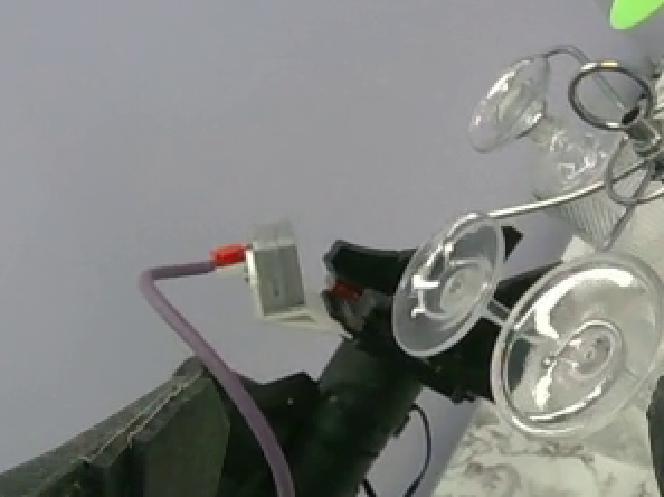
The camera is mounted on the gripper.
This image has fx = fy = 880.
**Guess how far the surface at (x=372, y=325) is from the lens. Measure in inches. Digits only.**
19

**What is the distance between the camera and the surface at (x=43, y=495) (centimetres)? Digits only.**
10

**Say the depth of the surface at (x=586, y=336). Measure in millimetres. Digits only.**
292

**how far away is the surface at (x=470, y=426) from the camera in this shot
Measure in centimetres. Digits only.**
88

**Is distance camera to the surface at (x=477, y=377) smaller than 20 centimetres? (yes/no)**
No

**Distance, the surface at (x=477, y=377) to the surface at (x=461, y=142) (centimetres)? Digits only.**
50

